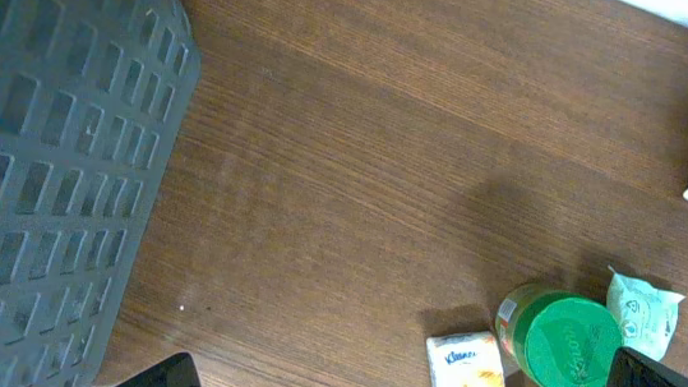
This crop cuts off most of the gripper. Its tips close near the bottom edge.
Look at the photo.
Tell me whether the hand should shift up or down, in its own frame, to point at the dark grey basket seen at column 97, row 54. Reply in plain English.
In the gripper's frame, the vertical direction toward the dark grey basket seen at column 97, row 54 is up.
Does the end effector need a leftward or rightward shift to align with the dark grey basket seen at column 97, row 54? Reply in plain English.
Compared with the jaws, the dark grey basket seen at column 97, row 54 is off to the left.
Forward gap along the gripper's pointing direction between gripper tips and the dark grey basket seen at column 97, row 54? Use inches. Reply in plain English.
The approach-axis offset between the TCP and the dark grey basket seen at column 97, row 54 is 6.5 in.
